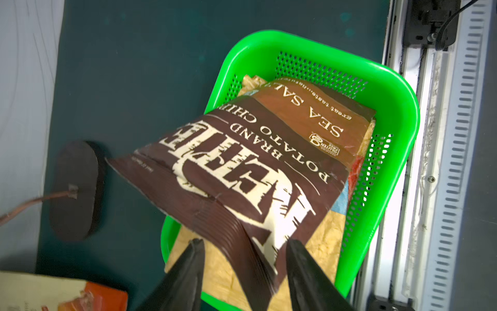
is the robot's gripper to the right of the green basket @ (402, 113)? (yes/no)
No.
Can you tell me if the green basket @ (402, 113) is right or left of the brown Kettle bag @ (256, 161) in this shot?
Right.
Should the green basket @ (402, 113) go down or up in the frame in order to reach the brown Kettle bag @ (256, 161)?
Down.
